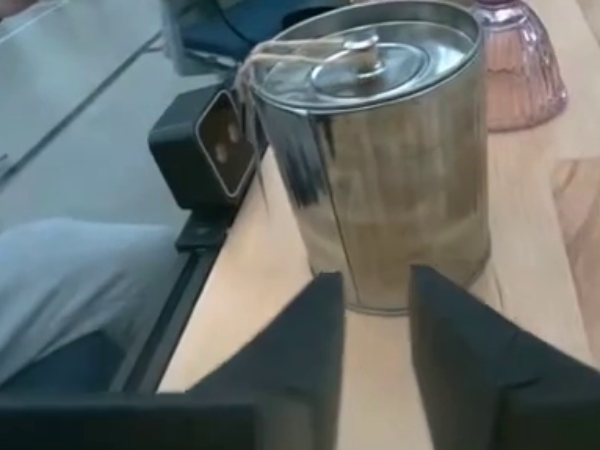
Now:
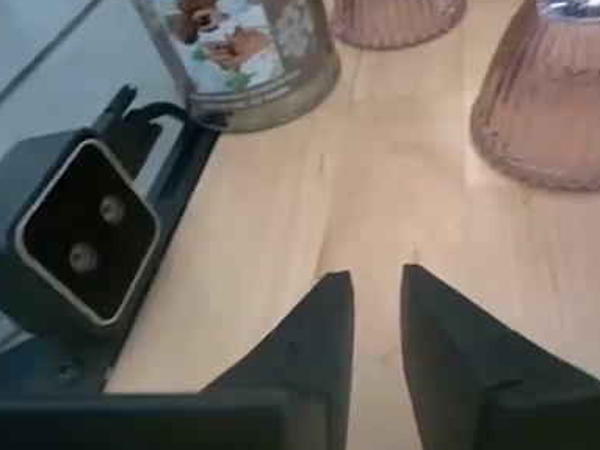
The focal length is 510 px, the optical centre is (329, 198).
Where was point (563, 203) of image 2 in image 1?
[504, 133]
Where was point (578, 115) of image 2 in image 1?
[508, 78]
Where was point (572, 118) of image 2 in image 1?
[505, 81]
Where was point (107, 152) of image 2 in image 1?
[230, 101]
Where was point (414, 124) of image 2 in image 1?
hidden
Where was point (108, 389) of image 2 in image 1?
[229, 238]
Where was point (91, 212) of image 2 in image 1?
[224, 131]
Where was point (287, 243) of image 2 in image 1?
hidden
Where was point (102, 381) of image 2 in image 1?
[225, 233]
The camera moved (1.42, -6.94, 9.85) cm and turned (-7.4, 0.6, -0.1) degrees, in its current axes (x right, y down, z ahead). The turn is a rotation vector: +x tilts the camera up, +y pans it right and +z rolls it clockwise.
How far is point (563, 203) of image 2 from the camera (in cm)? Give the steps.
In image 1: (504, 133)
Lens distortion: small
Corrected for the turn = (504, 133) rotated by (7.4, -0.6, 0.1) degrees = (503, 65)
Disparity in y = 65 - 203 = -138 px
Pixels from centre = 65 - 198 = -133 px
Depth = (focal length × move down - pixels from centre × move ahead) / disparity = (510 × (-6.94) - (-133) × 9.85) / (-138) = (-3539.4 - (-1310.05)) / (-138) = -2229.35 / (-138) = 16.2 cm
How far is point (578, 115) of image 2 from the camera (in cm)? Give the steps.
In image 1: (508, 78)
Lens distortion: small
Corrected for the turn = (508, 78) rotated by (7.4, -0.6, 0.1) degrees = (509, 7)
Disparity in y = 7 - 115 = -108 px
Pixels from centre = 7 - 198 = -191 px
Depth = (focal length × move down - pixels from centre × move ahead) / disparity = (510 × (-6.94) - (-191) × 9.85) / (-108) = (-3539.4 - (-1881.35)) / (-108) = -1658.05 / (-108) = 15.4 cm
